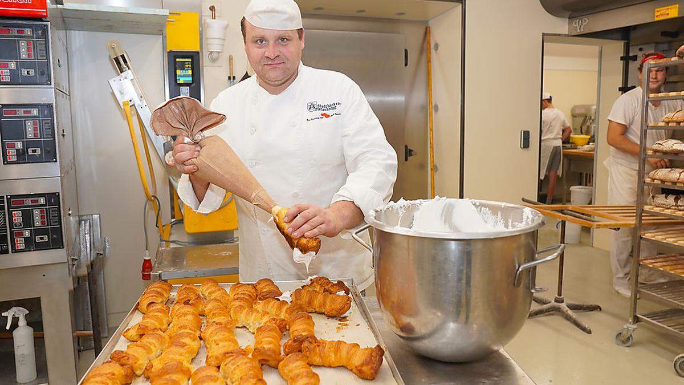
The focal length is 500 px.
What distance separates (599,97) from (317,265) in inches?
178

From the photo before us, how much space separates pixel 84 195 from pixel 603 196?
15.8ft

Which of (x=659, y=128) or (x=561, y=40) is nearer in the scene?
(x=659, y=128)

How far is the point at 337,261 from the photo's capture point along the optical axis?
1816mm

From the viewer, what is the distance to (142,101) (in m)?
3.01

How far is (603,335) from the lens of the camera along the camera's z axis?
3209mm

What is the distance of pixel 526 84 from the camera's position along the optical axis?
4.38 metres

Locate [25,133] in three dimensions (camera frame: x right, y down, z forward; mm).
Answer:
(-1468, -275, 2307)

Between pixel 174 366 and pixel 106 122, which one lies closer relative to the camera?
pixel 174 366

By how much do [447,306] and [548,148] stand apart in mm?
7265

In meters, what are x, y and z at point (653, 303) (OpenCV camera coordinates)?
(2.39, 0.85, 3.81)

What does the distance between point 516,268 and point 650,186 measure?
9.61ft

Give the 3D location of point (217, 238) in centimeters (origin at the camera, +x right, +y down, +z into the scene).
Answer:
(-69, 25, 276)

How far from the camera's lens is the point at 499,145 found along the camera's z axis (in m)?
4.39

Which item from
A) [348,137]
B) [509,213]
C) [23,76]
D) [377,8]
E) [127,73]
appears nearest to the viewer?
[509,213]

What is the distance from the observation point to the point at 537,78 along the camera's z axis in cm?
440

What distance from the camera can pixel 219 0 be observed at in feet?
10.3

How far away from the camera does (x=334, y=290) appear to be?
1297mm

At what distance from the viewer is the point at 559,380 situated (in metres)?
2.65

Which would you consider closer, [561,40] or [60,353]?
[60,353]

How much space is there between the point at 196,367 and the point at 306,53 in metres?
3.57

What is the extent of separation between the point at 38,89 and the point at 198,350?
1838mm

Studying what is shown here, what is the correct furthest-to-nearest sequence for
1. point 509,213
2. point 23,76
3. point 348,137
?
point 23,76
point 348,137
point 509,213
